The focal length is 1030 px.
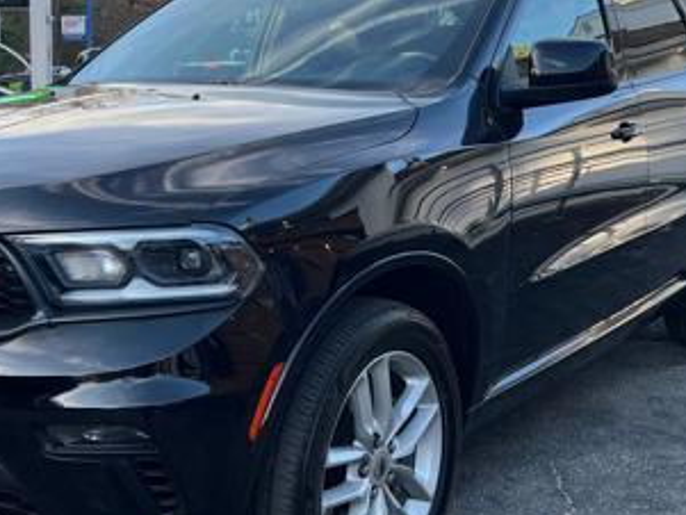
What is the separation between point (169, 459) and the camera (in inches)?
79.7

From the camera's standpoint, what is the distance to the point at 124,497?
80.1 inches

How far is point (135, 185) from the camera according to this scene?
212 cm

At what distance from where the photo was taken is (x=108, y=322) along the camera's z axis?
2006 mm

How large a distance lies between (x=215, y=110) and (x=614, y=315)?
1.85m

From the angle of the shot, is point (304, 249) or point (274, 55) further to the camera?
point (274, 55)

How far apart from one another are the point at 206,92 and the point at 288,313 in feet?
3.78

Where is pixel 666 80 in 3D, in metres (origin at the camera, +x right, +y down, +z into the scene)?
(1.30, -0.72, 4.23)

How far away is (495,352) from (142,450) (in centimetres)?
133

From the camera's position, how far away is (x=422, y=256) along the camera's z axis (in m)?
2.60

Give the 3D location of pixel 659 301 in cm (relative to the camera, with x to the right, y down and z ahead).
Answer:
(130, 18, 434)

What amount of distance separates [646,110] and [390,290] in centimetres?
177

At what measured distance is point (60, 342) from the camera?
1.99m

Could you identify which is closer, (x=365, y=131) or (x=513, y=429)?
(x=365, y=131)

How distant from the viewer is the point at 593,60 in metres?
2.95

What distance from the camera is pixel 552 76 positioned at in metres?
2.96

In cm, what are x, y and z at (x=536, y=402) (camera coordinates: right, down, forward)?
(79, 59, 433)

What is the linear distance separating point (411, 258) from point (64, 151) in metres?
0.87

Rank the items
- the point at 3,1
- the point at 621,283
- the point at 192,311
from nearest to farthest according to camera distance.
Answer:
the point at 192,311 < the point at 621,283 < the point at 3,1

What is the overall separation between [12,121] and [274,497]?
120 centimetres

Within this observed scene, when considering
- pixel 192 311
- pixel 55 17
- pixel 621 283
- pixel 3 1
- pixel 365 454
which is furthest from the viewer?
pixel 55 17

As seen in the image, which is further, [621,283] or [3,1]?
[3,1]

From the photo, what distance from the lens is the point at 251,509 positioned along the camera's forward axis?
87.0 inches
